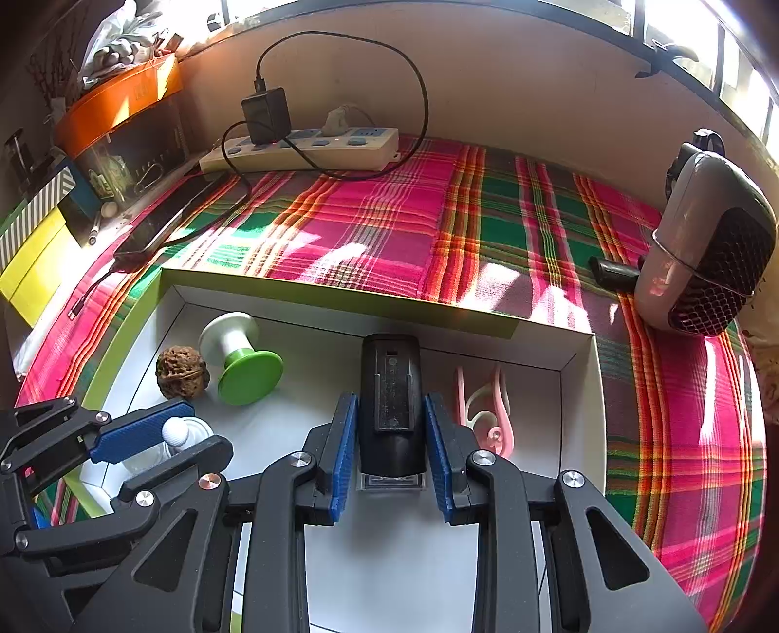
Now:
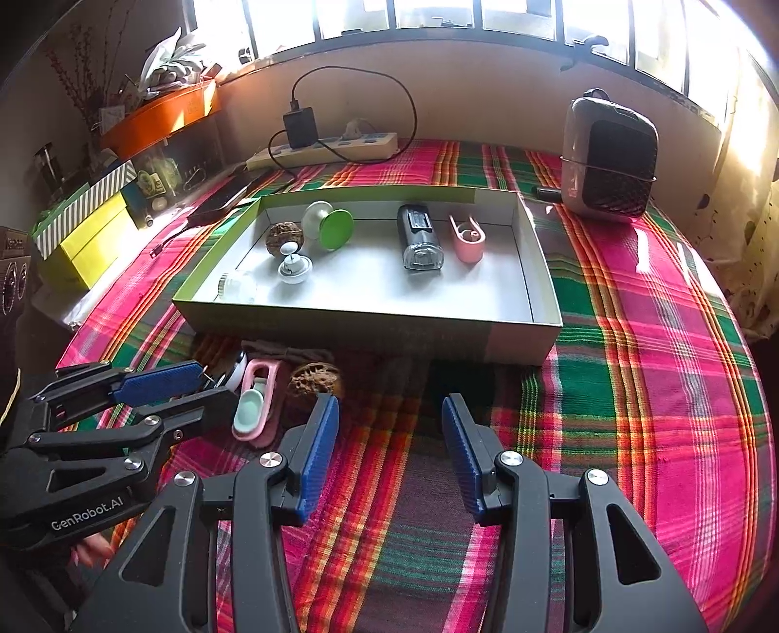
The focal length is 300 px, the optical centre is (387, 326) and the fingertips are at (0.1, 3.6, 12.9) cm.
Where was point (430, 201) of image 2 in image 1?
[427, 326]
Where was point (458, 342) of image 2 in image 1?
out of view
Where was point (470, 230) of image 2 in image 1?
[489, 418]
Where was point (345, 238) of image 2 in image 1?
[268, 388]
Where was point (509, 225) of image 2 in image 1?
[558, 371]
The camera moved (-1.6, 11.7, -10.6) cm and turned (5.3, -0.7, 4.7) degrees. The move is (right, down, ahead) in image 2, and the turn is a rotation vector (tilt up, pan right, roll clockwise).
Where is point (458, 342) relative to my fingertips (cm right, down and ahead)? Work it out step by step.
In image 1: out of view, so can't triangulate
Estimated depth ≈ 14.8 cm
Right of the camera = (x − centre x) × depth / focal length = (458 − 387) × 14.8 / 300 = 3.5 cm
Down from the camera = (y − centre y) × depth / focal length = (342 − 326) × 14.8 / 300 = 0.8 cm
From the fingertips = (right, down, depth) − fingertips = (3.5, 0.8, 14.8) − (0.1, 3.6, 12.9) = (3.4, -2.8, 1.9) cm
If I closed now, would that point be between the fingertips? no
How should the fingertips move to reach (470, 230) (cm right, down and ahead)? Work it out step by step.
In image 1: (489, 418)
Lens distortion: small
Corrected for the turn = (489, 418) rotated by (-5.3, 0.7, -4.7) degrees = (505, 441)
Parallax in y = 441 − 230 = 211 px
Pixels from centre = 441 − 326 = 115 px
Depth = (focal length × move down − pixels from centre × move ahead) / parallax = (300 × 11.7 − 115 × (-10.6)) / 211 = (3510 − (-1219)) / 211 = 4729 / 211 = 22.4 cm
Right of the camera ≈ 6.6 cm
Down from the camera ≈ -7.7 cm
From the fingertips = (right, down, depth) − fingertips = (6.6, -7.7, 22.4) − (0.1, 3.6, 12.9) = (6.5, -11.3, 9.5) cm
If I closed now, would that point be between the fingertips? no
